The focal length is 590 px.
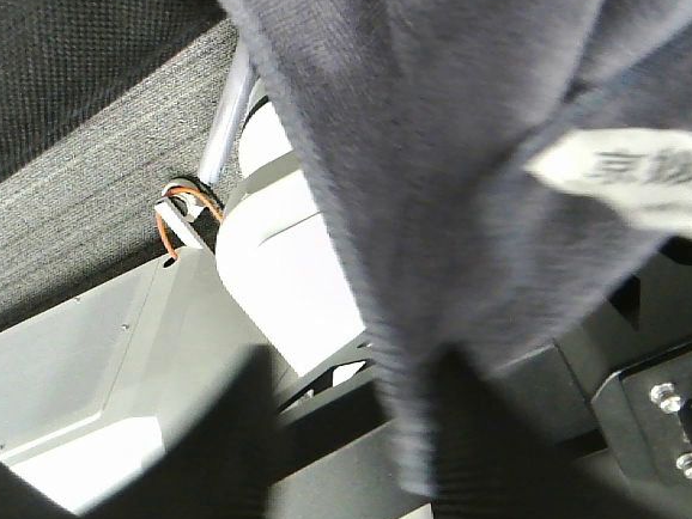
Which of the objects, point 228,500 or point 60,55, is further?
point 60,55

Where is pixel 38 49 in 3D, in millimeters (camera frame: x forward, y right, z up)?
(159, -83, 57)

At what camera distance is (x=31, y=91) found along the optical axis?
6.54 inches

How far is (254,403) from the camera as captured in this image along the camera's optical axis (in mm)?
93

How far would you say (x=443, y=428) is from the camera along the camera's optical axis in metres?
0.09

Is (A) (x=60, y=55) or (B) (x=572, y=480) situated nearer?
(B) (x=572, y=480)

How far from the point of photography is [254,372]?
0.336 ft

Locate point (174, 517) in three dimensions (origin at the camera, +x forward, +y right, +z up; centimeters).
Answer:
(6.4, -1.8, -2.7)

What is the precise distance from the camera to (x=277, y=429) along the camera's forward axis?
0.317 feet

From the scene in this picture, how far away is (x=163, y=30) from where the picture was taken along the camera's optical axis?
0.16m

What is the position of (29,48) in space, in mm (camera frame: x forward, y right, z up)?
(159, -85, 57)

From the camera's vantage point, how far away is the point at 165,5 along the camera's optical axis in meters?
0.15

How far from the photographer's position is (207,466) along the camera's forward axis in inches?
2.99

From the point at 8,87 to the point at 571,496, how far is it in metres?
0.17

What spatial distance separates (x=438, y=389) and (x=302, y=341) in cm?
12.6

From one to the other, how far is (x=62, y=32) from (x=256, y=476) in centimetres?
13.4

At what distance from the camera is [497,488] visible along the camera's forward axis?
2.80 inches

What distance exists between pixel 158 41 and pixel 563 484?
146mm

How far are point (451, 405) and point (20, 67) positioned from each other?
14.7 centimetres
